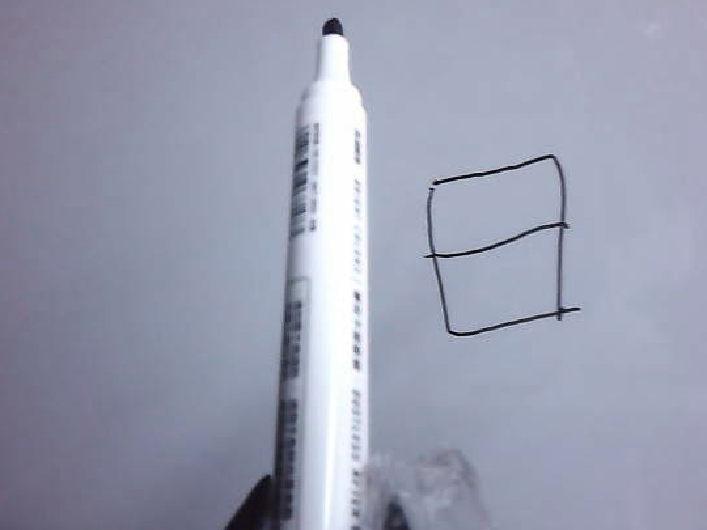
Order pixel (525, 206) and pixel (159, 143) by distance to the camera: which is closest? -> Pixel (525, 206).
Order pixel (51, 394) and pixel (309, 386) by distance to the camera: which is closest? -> Pixel (309, 386).
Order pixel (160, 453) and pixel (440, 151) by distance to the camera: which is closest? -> Pixel (440, 151).
